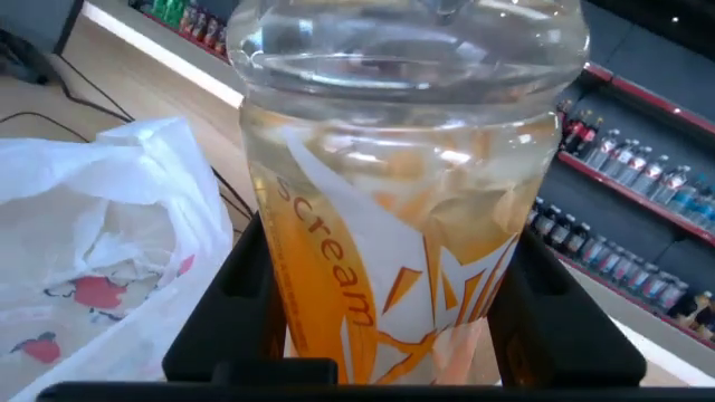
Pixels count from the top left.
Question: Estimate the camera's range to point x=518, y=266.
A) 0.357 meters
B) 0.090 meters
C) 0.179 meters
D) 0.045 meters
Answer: B) 0.090 meters

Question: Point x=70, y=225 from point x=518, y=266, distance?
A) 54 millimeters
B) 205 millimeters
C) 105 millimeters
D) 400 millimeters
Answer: D) 400 millimeters

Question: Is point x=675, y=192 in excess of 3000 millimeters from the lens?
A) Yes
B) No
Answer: B) No

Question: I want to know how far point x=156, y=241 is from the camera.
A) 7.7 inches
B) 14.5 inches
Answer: B) 14.5 inches

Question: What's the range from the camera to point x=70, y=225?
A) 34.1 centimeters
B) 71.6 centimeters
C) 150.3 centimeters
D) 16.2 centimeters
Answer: A) 34.1 centimeters

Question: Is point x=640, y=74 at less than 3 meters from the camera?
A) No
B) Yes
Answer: B) Yes

